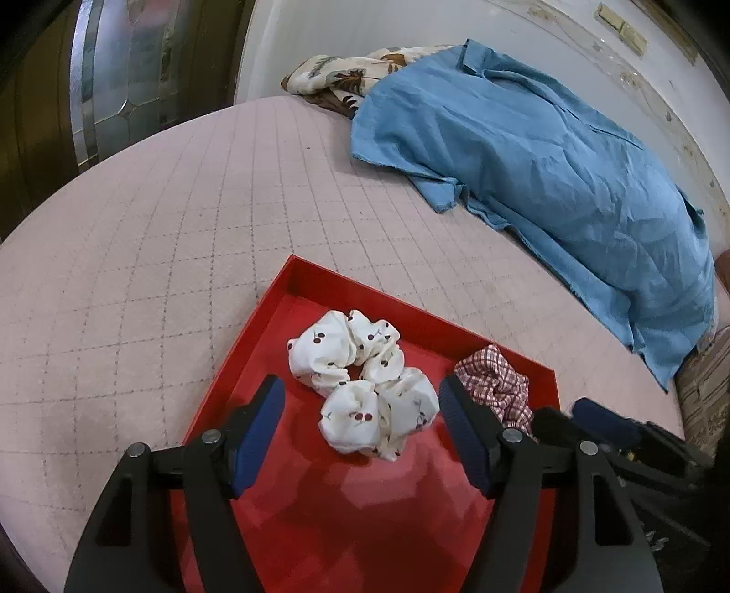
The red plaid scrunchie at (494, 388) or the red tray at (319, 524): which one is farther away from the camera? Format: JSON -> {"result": "red plaid scrunchie"}
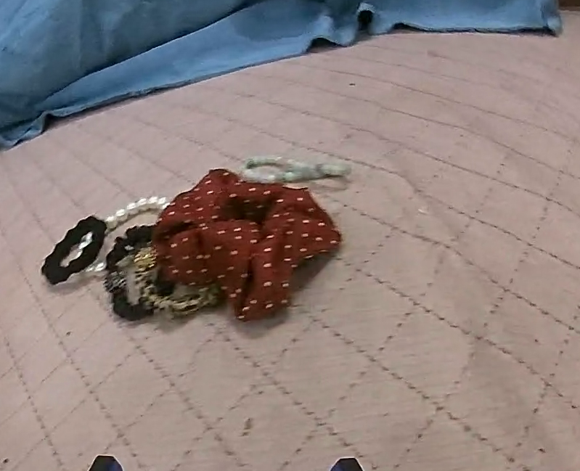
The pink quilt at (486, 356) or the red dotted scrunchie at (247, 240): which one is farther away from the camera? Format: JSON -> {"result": "red dotted scrunchie"}
